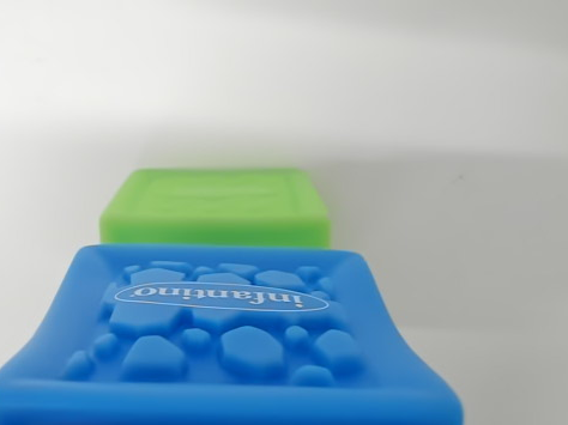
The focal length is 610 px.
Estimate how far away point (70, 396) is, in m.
0.070
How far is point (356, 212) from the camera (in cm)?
19.6
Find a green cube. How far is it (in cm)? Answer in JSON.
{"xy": [161, 206], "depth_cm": 15.3}
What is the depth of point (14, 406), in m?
0.070
